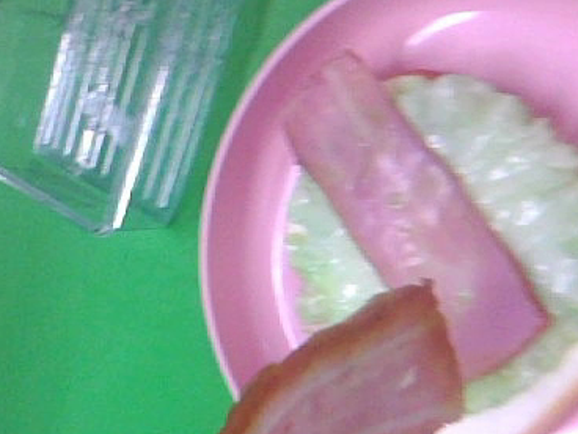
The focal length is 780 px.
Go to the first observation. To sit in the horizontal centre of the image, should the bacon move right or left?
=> left
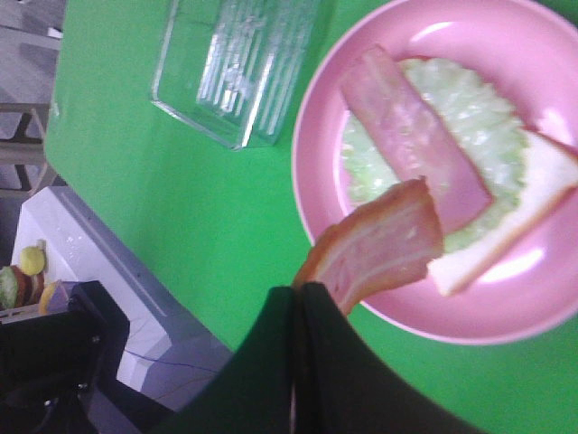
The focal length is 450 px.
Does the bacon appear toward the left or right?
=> right
